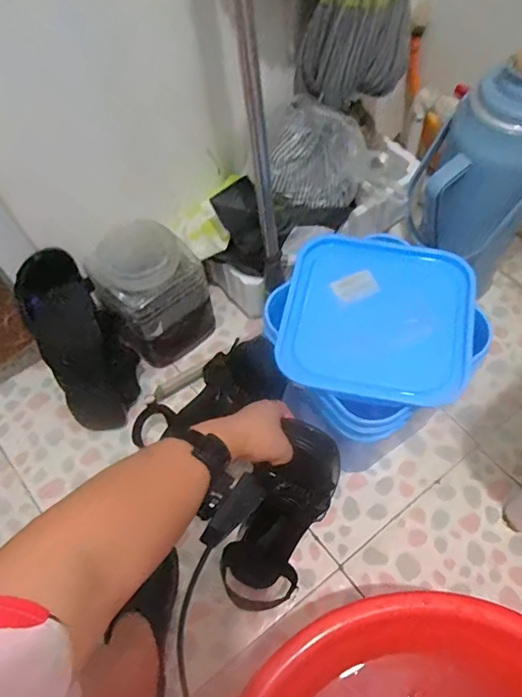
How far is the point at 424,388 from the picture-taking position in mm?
576

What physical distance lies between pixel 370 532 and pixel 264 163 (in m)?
0.534

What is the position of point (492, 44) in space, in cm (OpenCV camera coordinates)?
(38.5, -48.7, 87.0)

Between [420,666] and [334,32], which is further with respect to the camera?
[334,32]

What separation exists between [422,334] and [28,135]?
22.56 inches

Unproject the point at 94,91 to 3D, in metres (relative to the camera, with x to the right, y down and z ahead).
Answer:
(-0.217, -0.332, 0.741)

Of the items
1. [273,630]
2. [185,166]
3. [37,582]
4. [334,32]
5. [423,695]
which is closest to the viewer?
[37,582]

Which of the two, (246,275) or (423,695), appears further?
(246,275)

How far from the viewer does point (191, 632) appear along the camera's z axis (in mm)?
641

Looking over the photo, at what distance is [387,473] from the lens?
2.487 ft

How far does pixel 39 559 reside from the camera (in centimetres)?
28.2

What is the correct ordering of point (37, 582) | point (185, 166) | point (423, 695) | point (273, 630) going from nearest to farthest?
point (37, 582) → point (423, 695) → point (273, 630) → point (185, 166)

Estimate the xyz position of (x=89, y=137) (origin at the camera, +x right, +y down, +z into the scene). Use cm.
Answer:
(-23.7, -28.8, 77.5)

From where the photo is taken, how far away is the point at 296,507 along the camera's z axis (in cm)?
55.7

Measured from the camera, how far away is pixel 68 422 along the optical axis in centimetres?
84.1

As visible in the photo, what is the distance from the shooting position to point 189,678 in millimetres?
620

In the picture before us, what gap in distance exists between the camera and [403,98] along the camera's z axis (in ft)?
3.472

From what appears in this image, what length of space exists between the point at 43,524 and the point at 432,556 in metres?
0.578

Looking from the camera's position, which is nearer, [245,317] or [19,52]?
[19,52]

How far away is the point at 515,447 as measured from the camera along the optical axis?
2.409ft

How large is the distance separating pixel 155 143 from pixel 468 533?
75.6 centimetres

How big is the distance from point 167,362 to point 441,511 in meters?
0.523

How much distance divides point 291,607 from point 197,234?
0.624 m
